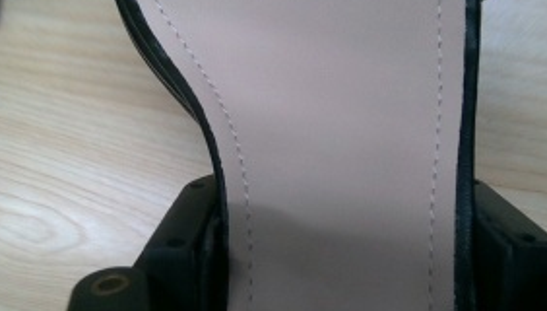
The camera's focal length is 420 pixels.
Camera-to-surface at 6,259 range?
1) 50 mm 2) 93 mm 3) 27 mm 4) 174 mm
4)
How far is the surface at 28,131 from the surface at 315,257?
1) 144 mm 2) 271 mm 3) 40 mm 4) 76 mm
1)
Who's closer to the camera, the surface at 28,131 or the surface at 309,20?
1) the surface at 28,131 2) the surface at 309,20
2)
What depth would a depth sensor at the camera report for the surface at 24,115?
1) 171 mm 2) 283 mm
1)
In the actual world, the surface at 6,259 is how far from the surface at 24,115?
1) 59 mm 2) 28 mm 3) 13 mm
1)
